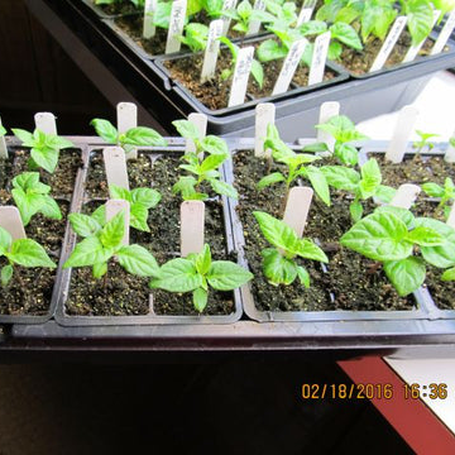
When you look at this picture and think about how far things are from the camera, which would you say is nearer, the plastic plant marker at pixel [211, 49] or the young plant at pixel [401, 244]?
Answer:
The young plant
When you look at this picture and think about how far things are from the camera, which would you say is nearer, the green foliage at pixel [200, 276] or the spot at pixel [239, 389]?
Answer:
The green foliage at pixel [200, 276]
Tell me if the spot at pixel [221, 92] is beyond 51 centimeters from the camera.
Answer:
Yep
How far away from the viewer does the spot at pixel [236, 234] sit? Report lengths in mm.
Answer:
~608 millimeters
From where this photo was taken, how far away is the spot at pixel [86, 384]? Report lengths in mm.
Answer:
~899 millimeters
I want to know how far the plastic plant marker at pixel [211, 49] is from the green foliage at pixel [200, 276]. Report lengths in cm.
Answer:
~26.6 centimeters
